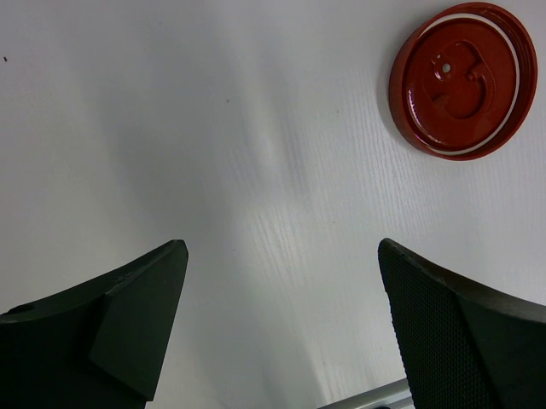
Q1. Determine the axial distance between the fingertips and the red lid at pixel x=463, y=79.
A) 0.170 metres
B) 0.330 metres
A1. A)

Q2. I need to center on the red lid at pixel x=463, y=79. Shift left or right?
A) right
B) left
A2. A)

